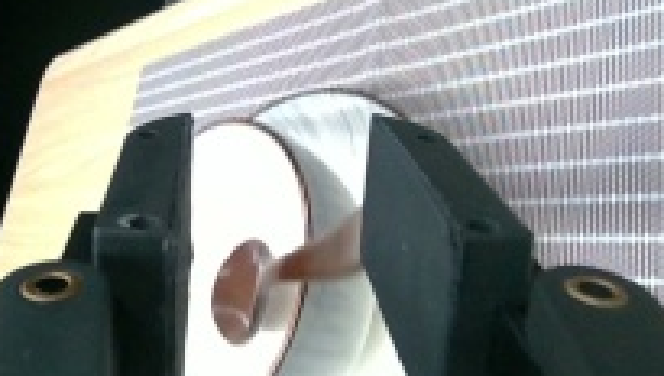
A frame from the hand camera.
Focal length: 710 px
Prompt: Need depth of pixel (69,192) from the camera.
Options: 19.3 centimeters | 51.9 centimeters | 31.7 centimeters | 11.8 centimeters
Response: 51.9 centimeters

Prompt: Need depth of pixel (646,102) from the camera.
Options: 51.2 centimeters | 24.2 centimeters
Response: 24.2 centimeters

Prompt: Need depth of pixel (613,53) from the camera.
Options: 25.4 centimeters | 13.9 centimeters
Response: 25.4 centimeters

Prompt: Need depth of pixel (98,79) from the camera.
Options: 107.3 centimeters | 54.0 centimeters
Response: 54.0 centimeters

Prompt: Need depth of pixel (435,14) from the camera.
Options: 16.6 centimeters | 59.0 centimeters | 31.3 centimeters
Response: 31.3 centimeters

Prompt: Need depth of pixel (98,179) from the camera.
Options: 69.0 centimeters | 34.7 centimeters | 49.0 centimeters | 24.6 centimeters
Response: 49.0 centimeters

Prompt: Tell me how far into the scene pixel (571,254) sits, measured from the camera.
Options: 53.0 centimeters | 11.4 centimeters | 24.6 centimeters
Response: 24.6 centimeters

